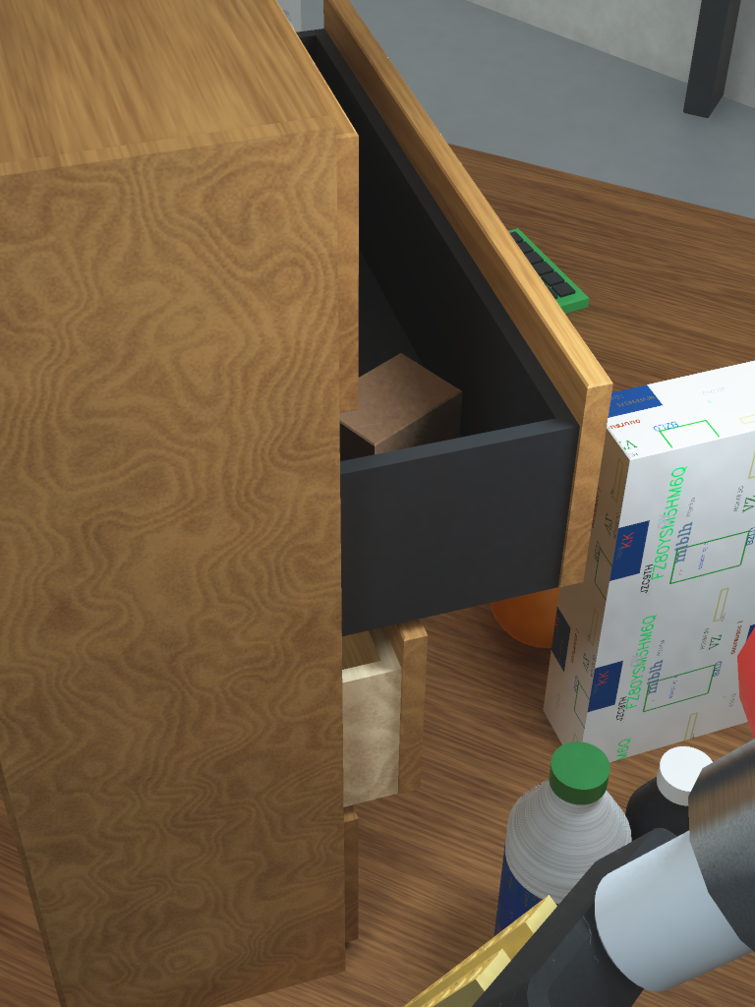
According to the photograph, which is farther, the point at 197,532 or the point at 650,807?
the point at 650,807

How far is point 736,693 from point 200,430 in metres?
0.541

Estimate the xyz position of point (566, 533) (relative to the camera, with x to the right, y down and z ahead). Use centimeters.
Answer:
(8.9, 1.4, 68.6)

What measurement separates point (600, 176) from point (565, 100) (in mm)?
353

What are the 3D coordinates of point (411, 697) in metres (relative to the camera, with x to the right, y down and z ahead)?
(0.017, 0.097, 0.732)

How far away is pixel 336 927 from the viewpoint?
0.833 meters

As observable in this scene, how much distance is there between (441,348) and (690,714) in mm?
337

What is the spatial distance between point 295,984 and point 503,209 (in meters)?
0.869

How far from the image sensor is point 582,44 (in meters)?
3.750

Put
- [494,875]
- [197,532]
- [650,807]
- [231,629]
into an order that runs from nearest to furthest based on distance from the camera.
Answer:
1. [197,532]
2. [231,629]
3. [650,807]
4. [494,875]

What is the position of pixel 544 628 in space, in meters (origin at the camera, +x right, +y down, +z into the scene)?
(0.115, 0.086, 1.011)

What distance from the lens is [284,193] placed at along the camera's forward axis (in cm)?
50.3

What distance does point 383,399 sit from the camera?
2.464 ft

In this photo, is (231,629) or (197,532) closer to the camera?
(197,532)

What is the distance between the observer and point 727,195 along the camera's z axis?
3222 millimetres

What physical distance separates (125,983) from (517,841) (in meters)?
0.231

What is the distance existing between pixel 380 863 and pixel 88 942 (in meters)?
0.218

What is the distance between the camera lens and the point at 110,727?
0.659 m

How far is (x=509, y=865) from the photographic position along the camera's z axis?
0.787 m

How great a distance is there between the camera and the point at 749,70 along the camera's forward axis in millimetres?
3468

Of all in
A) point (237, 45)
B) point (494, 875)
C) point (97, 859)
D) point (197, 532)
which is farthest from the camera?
point (494, 875)

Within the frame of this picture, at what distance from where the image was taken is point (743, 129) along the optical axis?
3437mm
